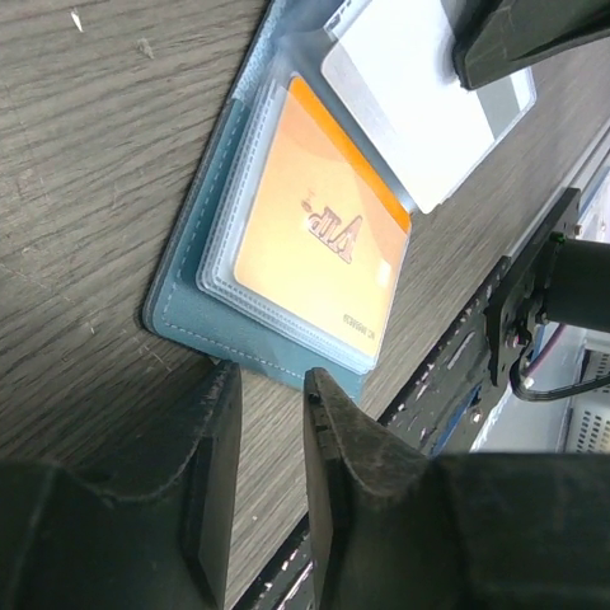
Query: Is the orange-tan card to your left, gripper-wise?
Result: nope
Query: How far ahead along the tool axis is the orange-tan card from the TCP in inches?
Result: 1.1
